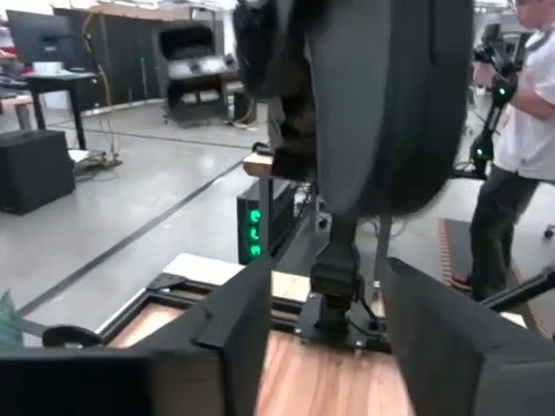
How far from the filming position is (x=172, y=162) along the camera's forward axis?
181.69 inches

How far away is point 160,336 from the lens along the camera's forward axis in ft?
0.209

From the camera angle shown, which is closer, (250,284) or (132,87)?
(250,284)

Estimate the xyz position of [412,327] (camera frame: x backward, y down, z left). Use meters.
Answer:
(-0.079, 0.026, -0.029)

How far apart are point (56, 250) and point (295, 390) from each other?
2.658 metres

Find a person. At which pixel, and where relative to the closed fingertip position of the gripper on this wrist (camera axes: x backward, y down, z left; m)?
(528, 127), offset (-1.434, -0.367, -1.067)

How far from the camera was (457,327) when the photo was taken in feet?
0.208

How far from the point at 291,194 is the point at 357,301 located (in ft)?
5.507

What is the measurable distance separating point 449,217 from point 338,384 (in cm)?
311.2

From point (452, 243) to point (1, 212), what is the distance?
3.725 m

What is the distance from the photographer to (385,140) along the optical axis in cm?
9.0

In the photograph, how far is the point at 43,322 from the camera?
2028 mm

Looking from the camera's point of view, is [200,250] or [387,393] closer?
[387,393]

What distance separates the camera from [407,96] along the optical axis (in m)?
0.085

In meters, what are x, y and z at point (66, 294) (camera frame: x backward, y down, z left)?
(-2.260, 0.508, 1.239)

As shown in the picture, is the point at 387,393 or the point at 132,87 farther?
the point at 132,87

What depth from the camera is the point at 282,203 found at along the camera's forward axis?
85.68 inches

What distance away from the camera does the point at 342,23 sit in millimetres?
105
